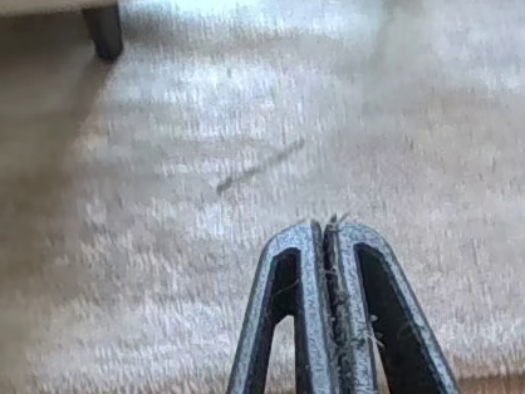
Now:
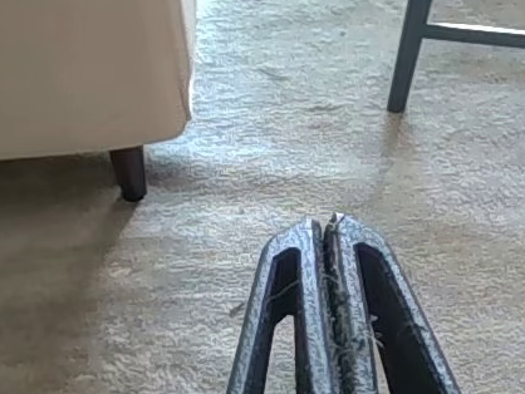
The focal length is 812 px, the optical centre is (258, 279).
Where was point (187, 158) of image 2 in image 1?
[168, 10]
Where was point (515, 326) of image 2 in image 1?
[524, 206]
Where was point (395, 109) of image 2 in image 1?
out of view
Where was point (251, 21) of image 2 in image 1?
out of view
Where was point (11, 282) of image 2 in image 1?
out of view
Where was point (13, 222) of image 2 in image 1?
out of view
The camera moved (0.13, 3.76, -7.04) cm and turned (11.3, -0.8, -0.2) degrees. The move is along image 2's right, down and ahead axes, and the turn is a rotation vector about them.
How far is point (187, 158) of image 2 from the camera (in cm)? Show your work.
Same point in image 1: (168, 10)
Lens distortion: small
With the camera's turn undone = (168, 10) rotated by (-11.3, 0.8, 0.2) degrees = (184, 179)
Parallax in y = 179 - 158 = 21 px
Pixels from centre = 179 - 279 = -100 px
Depth = (focal length × move down - pixels from centre × move ahead) / parallax = (812 × 3.76 - (-100) × (-7.04)) / 21 = (3053.12 - 704) / 21 = 2349.12 / 21 = 111.9 cm
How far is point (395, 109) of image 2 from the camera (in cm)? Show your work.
Same point in image 1: out of view, so can't triangulate
Depth ≈ 117.2 cm
